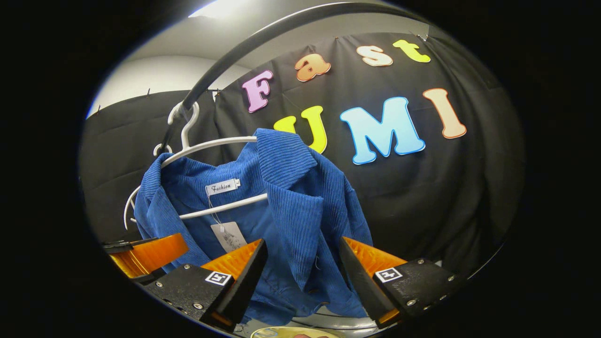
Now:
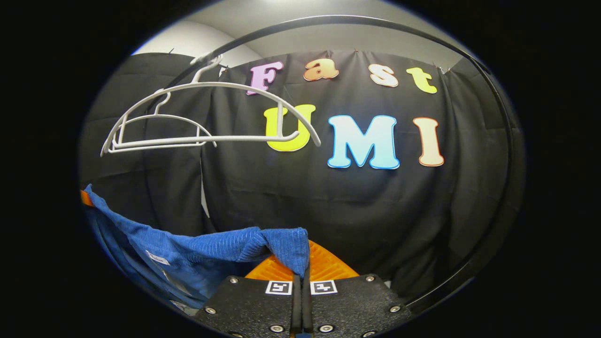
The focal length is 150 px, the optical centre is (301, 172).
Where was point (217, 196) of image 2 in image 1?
hidden
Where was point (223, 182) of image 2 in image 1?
hidden
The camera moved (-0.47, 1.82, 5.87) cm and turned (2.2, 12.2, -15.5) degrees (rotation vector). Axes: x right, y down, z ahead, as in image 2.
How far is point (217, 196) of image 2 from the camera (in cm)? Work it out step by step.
In image 1: hidden, so can't triangulate
Depth by eye ≈ 63.8 cm
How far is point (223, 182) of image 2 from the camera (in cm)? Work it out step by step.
In image 1: hidden, so can't triangulate
Depth by eye ≈ 63.3 cm
